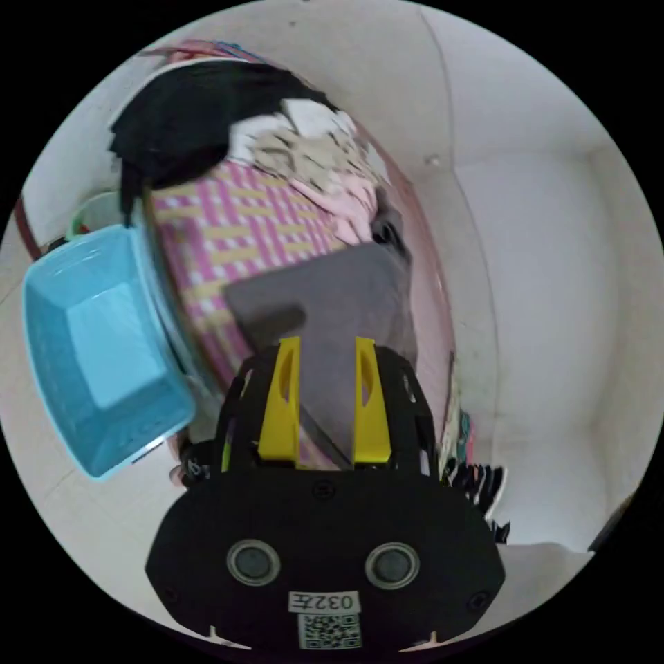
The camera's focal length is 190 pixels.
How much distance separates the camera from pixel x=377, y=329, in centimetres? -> Pixel x=377, y=329 lies at roughly 54.0 centimetres from the camera.
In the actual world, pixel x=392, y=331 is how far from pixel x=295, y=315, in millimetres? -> The vector from pixel x=392, y=331 to pixel x=295, y=315 has a length of 357 millimetres.
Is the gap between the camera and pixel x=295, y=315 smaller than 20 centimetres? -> Nope.
